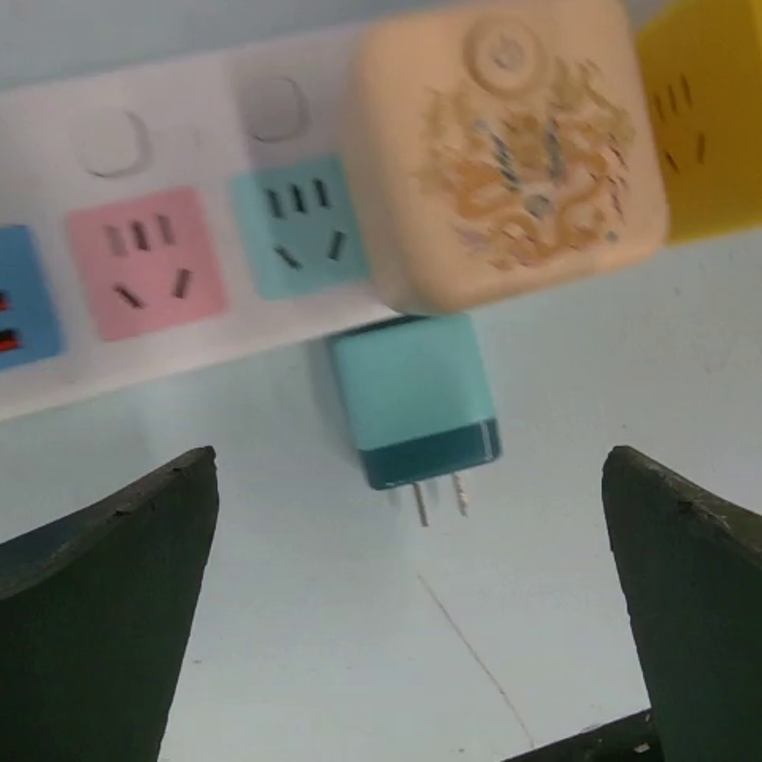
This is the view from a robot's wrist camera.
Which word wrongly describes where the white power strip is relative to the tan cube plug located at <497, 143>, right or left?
right
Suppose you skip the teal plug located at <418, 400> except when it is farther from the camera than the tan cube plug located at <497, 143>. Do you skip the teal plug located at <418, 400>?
no
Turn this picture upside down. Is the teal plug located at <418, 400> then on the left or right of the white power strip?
left
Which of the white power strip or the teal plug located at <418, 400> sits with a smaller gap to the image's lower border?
the teal plug
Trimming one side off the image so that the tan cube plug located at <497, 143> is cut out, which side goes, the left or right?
right
